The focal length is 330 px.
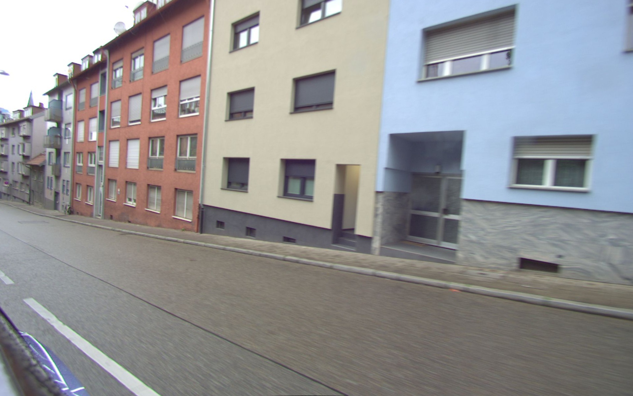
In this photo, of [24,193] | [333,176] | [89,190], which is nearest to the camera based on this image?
[333,176]

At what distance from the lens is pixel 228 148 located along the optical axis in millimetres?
13842

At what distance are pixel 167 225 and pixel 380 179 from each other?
1321cm

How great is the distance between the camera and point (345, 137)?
382 inches

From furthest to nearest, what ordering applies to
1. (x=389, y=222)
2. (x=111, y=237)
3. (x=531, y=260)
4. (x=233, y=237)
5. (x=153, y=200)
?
(x=153, y=200) → (x=111, y=237) → (x=233, y=237) → (x=389, y=222) → (x=531, y=260)

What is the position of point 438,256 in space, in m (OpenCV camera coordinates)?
(3.22, 1.46, 8.31)

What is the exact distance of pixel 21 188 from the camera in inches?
1994

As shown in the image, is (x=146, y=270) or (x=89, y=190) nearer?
(x=146, y=270)

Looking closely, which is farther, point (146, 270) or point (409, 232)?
point (146, 270)

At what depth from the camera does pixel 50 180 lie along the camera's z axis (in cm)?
3742

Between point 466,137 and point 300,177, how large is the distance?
17.3 ft

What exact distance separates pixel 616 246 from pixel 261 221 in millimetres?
9810

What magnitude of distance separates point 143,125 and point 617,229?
71.4 feet

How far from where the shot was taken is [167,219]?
17.7 meters

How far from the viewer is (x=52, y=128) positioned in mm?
36973

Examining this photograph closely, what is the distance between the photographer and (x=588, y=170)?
636 centimetres

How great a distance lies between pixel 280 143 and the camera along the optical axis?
11.7 metres

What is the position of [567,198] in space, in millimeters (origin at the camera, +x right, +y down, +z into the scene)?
(4911, 23, 6318)

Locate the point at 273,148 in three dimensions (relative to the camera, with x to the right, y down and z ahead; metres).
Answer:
(-1.38, -1.72, 11.88)

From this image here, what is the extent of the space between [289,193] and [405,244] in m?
4.54

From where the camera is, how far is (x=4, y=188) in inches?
2146

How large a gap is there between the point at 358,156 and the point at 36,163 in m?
49.4

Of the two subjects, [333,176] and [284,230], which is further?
[284,230]
